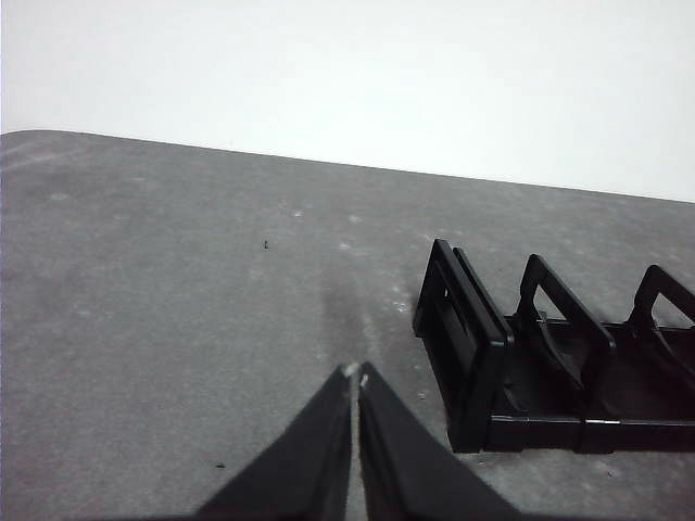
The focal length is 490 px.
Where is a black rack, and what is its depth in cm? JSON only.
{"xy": [527, 379], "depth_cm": 34.0}
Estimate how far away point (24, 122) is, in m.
0.668
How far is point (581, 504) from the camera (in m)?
0.261
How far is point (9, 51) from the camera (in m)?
0.624
